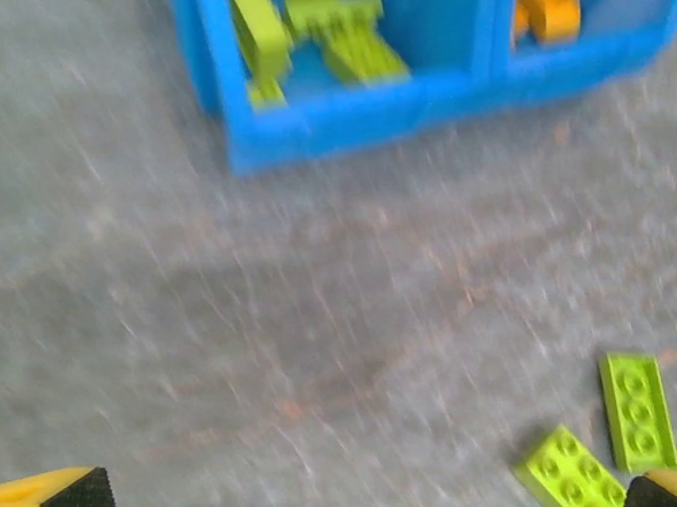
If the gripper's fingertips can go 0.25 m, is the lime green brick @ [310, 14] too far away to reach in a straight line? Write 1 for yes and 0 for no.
1
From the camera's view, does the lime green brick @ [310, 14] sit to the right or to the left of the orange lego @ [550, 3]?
left
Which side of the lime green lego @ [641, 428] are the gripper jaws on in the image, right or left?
left
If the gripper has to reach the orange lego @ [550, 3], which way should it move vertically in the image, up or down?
up
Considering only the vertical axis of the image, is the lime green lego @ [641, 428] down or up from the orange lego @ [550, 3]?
down
